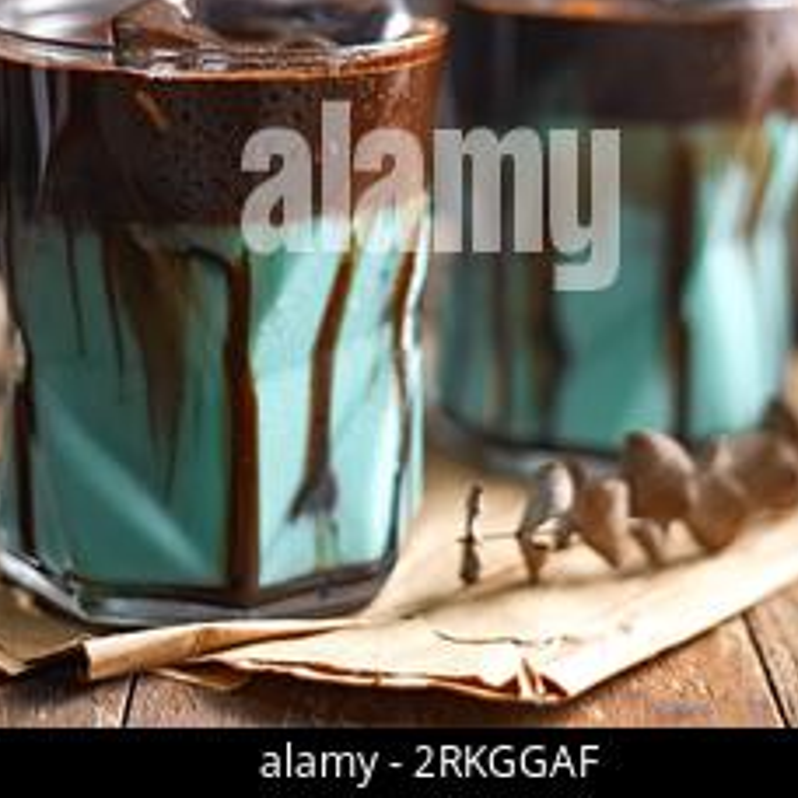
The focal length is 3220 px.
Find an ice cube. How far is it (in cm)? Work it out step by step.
Position in the image: (159, 29)
Edge pixels: (113, 33), (225, 40)
Apparent size = √((225 - 113)² + (40 - 33)²) = 112 px
Physical size ≈ 2.0 cm
Distance = focal length × physical size / apparent size = 3220 × 2.0 / 112 = 57.5 cm
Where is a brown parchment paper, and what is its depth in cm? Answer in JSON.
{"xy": [425, 596], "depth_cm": 60.7}
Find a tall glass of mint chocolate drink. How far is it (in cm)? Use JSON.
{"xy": [194, 309], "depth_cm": 57.4}
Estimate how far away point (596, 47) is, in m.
0.656
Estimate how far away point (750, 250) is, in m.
0.687
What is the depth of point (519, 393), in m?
0.681
